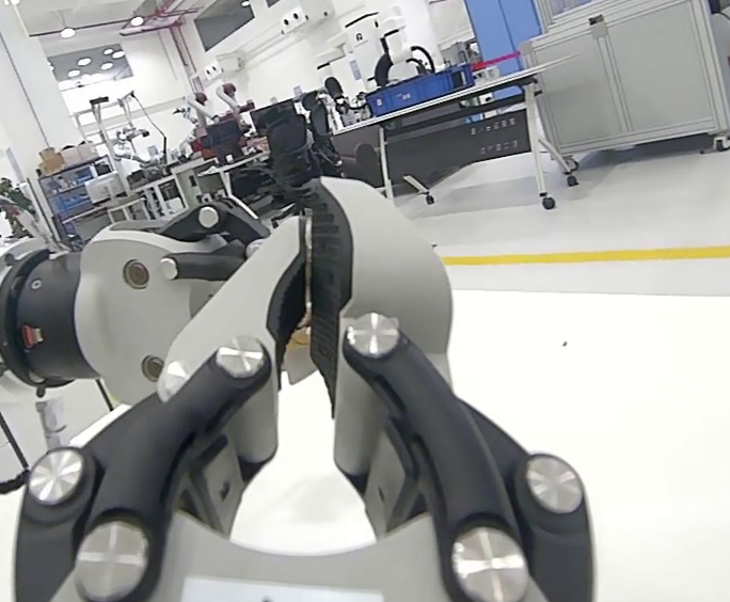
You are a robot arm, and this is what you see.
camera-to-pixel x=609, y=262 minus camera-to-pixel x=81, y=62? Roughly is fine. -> -3.1 m
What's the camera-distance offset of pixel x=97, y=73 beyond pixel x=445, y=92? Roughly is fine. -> 2.5 m
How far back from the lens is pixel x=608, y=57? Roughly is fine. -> 2.5 m
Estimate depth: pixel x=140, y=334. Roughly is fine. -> 0.2 m
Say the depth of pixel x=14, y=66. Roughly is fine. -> 3.7 m
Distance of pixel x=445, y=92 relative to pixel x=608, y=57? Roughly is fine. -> 0.8 m
